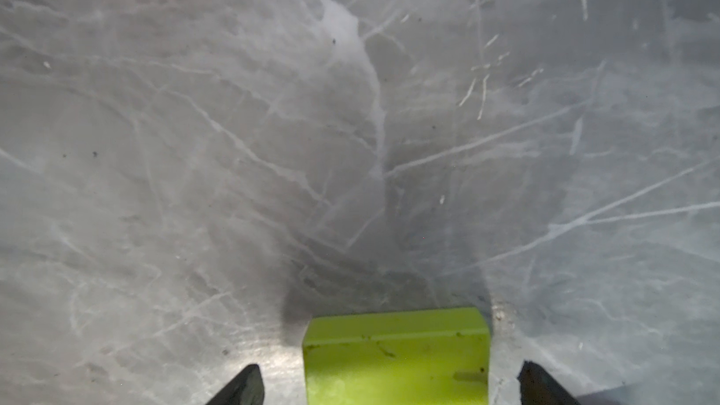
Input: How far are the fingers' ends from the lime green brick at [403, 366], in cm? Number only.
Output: 0.6
